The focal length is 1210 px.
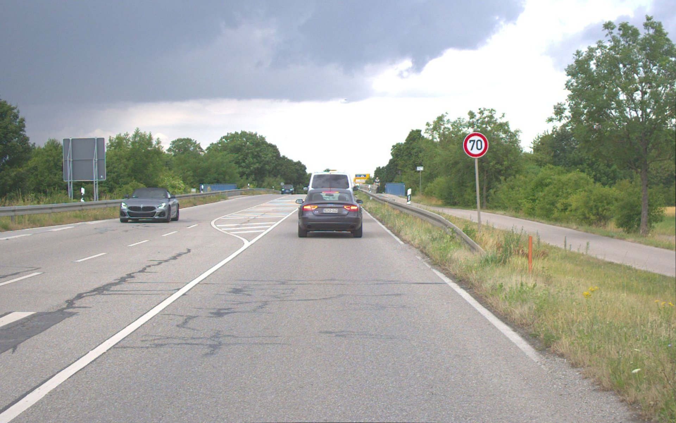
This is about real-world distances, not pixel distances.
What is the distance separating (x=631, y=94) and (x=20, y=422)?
29.4m

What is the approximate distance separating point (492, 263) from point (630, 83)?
742 inches

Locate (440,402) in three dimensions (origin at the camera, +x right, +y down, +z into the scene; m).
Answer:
(0.74, 1.36, 8.44)

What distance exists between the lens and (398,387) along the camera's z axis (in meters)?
9.10

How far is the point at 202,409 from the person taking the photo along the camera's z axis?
8.29 m

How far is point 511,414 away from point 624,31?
30849 mm

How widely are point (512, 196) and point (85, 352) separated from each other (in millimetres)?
55810

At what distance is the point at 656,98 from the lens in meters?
35.8

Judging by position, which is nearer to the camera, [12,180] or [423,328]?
[423,328]

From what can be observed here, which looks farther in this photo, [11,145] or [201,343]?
[11,145]

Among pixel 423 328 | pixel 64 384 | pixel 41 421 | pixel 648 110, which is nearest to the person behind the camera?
pixel 41 421

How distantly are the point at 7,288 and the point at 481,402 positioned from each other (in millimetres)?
10122

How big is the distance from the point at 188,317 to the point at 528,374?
502cm

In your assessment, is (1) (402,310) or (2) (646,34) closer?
(1) (402,310)

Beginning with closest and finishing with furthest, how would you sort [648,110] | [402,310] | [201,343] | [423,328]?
[201,343]
[423,328]
[402,310]
[648,110]

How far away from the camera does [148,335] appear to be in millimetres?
12057

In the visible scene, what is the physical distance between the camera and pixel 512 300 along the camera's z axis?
14.3 meters

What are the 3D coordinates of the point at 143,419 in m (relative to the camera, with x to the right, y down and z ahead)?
(-1.25, 1.37, 7.82)

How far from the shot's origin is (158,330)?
1246 centimetres

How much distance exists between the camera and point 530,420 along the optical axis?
26.1ft

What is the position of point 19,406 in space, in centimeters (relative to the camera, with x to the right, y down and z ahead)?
(-214, 134, 819)

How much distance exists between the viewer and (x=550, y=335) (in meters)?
11.4

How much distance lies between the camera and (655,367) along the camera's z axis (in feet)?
28.9
